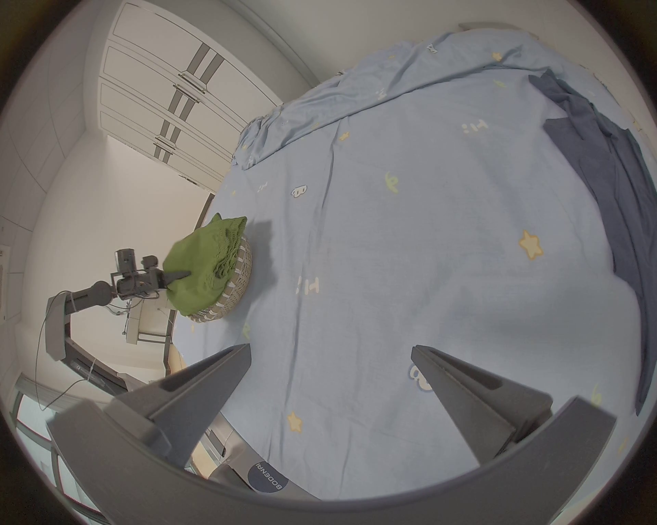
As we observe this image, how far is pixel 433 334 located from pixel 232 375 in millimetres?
205

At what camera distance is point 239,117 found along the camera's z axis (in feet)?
3.15

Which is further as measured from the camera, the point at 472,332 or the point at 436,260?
the point at 436,260

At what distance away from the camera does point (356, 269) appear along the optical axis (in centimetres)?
26.8

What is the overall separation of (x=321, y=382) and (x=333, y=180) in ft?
1.26

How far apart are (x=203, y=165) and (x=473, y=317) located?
2.22 metres

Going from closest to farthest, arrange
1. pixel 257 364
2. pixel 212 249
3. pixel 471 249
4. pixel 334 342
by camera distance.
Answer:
1. pixel 471 249
2. pixel 334 342
3. pixel 257 364
4. pixel 212 249

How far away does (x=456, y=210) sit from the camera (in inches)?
8.09

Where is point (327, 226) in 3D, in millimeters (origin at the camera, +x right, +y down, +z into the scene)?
(0, -68, 329)

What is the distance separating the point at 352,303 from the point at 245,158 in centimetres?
87.0

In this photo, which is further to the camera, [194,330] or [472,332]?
[194,330]

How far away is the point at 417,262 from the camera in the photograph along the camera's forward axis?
0.22m

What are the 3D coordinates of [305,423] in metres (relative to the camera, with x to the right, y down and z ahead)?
(-0.036, 0.261, 0.224)

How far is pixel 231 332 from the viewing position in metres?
0.40

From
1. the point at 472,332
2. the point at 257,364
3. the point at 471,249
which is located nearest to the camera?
the point at 472,332

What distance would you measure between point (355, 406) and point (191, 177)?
98.62 inches

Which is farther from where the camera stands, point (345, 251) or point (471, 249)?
point (345, 251)

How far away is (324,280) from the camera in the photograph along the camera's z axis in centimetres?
29.3

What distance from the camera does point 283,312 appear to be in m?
0.32

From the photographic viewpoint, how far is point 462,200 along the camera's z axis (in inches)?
8.04

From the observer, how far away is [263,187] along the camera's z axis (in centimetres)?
56.0

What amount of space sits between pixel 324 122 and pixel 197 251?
53.8 centimetres

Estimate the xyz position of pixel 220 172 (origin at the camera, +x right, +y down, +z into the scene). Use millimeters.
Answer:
(-1124, -954, 1570)
